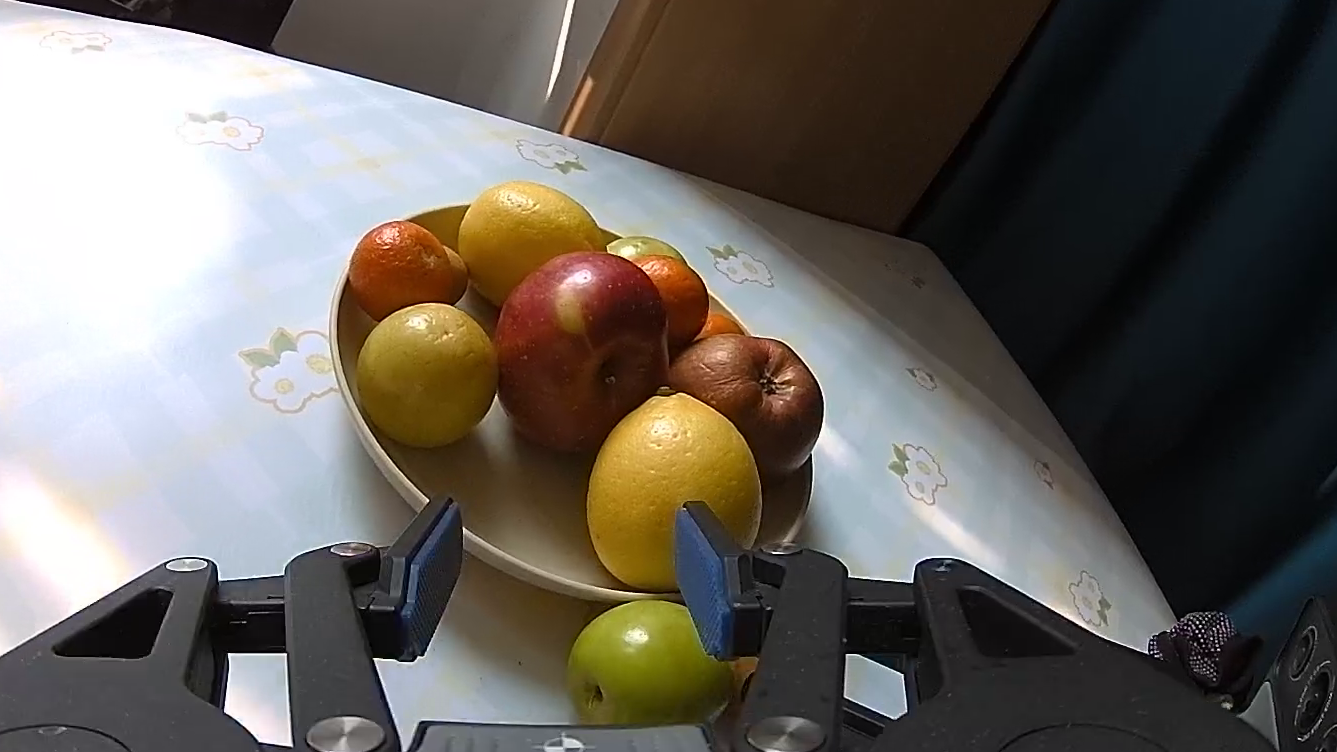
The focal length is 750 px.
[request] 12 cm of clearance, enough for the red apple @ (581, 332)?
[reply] yes
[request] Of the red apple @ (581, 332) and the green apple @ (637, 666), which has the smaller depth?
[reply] the green apple
